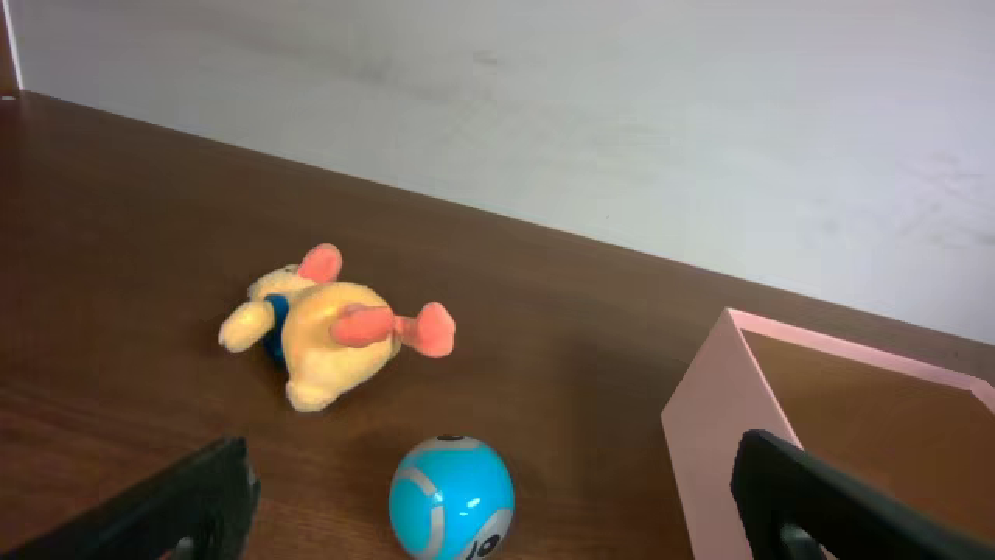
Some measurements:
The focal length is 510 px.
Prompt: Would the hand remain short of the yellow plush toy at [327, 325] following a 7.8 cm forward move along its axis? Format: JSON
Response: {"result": true}

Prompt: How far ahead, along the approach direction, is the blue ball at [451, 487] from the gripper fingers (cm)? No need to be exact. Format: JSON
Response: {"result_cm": 8}

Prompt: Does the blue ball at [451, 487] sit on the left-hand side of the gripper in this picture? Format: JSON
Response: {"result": true}

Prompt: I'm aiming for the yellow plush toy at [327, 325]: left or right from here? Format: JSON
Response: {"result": "left"}

